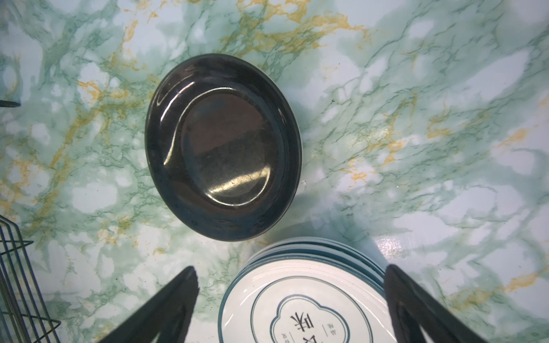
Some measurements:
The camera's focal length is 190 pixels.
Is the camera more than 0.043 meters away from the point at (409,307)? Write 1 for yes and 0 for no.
1
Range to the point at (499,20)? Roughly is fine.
The point at (499,20) sits about 0.14 meters away.
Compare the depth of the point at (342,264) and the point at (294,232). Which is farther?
Farther: the point at (294,232)
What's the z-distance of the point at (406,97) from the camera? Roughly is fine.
0.16 meters.
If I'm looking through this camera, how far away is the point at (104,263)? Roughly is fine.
About 0.27 meters from the camera.
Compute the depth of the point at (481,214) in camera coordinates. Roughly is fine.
Somewhere near 0.16 meters.
